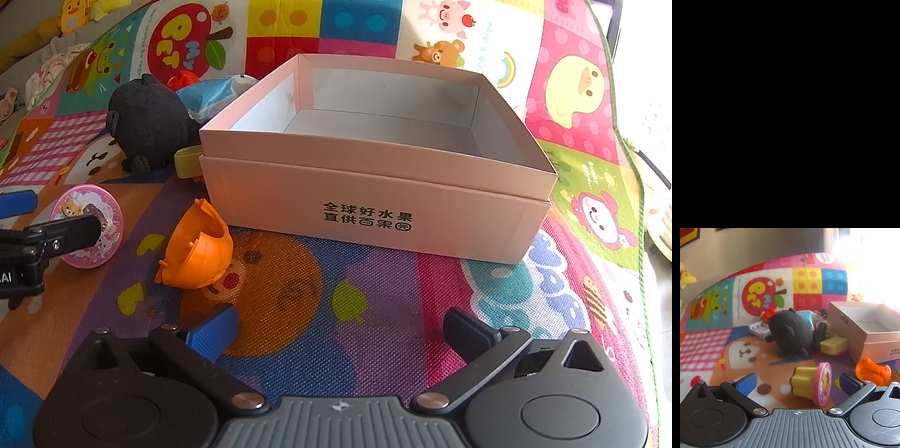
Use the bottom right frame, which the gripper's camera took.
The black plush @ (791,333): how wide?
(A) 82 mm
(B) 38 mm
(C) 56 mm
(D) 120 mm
A
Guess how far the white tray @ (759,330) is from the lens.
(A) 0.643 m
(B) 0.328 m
B
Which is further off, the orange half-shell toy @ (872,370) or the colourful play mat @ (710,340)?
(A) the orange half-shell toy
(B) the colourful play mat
B
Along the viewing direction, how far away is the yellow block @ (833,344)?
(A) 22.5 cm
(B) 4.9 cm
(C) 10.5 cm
A
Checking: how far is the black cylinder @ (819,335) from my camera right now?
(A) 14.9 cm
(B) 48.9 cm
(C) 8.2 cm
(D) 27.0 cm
D
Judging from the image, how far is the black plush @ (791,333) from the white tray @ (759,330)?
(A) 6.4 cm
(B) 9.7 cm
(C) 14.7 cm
C
